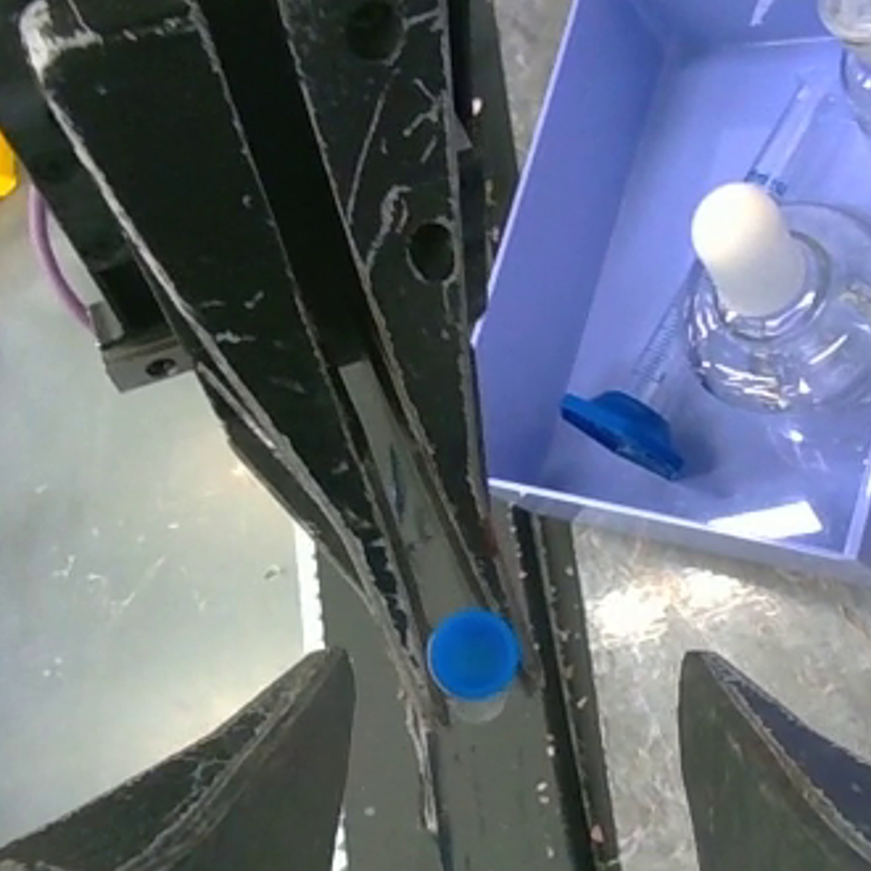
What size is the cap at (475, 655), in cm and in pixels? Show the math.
Real size ≈ 1.3 cm
Endpoints: (428, 655), (518, 655)
Size in pixels = 518 - 428 = 90 px
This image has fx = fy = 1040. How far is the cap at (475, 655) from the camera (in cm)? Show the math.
Depth = focal length · real size / size in pixels = 1040 · 1.3 / 90 = 15.0 cm
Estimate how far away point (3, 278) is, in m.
0.75
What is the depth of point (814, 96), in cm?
42.1
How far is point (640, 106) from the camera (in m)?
0.46
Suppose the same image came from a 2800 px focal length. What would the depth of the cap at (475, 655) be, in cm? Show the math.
Depth = focal length · real size / size in pixels = 2800 · 1.3 / 90 = 40.4 cm
